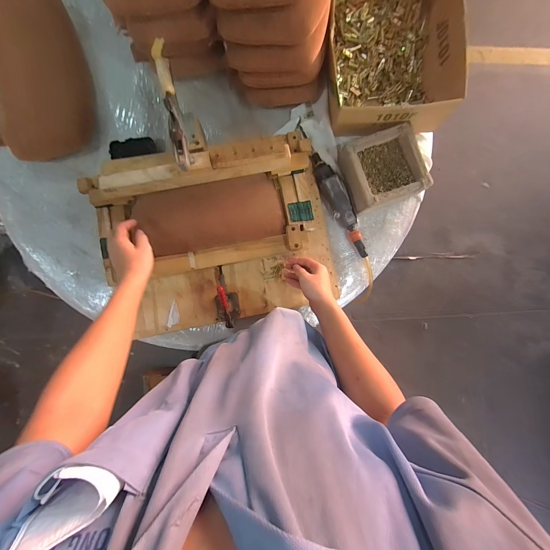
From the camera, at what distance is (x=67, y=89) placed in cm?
66.1

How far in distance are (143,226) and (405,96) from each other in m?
0.748

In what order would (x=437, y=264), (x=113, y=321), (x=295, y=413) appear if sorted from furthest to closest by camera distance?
(x=437, y=264) → (x=113, y=321) → (x=295, y=413)

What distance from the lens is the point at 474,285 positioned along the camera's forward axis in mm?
1456

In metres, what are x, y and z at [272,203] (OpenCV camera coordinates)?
(-0.006, -0.168, 0.617)

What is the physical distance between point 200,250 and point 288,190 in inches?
9.98

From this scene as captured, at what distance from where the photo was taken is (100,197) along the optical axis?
564mm

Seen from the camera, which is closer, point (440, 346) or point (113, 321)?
point (113, 321)

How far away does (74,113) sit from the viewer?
66.4 cm

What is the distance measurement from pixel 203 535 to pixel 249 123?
2.441 ft

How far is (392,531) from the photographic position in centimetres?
15.6

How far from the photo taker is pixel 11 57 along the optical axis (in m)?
0.617

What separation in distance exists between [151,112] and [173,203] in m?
0.275

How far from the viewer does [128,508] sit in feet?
0.535

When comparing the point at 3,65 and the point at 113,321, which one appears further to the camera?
the point at 3,65

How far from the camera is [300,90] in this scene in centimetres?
63.6

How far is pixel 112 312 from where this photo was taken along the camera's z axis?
43.3cm

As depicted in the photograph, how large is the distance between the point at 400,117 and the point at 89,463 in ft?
2.575

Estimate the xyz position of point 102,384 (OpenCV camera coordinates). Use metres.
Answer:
(-0.246, 0.155, 0.371)

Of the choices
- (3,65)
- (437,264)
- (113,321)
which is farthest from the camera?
(437,264)

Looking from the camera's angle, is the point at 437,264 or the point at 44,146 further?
the point at 437,264

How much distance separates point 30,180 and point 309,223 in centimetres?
71.1

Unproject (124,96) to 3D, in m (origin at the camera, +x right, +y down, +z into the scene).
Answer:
(-0.392, -0.467, 0.680)
